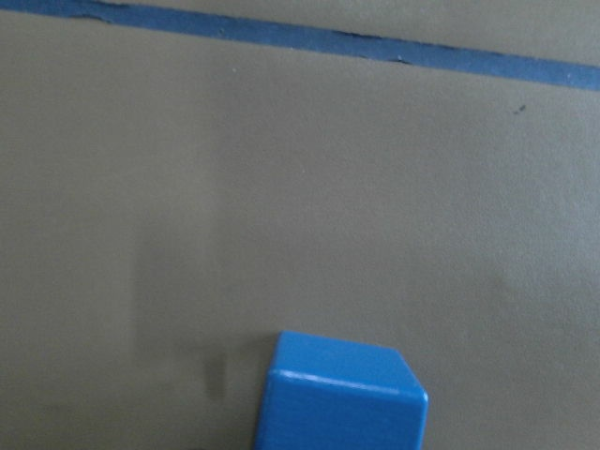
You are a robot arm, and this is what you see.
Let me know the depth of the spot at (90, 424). About 18.4 centimeters
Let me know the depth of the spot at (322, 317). About 18.2 centimeters
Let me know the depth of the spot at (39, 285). About 18.4 centimeters
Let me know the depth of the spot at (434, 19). About 18.1 centimeters
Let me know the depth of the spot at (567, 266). About 18.0 centimeters
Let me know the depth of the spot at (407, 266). About 18.1 centimeters
